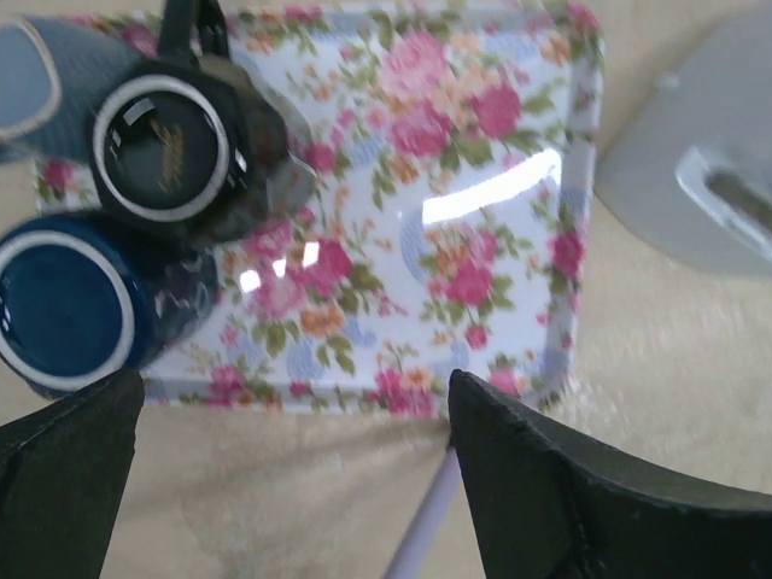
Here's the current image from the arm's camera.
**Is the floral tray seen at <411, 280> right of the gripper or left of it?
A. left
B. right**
B

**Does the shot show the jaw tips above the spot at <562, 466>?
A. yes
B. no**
A

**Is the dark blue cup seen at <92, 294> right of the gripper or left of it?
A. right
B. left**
B

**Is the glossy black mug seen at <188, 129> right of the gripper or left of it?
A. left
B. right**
A

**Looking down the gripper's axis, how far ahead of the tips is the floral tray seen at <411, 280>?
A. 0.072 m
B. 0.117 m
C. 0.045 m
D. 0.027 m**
B

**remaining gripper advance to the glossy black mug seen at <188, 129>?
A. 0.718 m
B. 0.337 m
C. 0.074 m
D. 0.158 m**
C

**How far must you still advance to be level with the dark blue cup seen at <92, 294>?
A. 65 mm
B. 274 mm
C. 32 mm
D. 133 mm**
A

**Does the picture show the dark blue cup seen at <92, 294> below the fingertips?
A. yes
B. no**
B

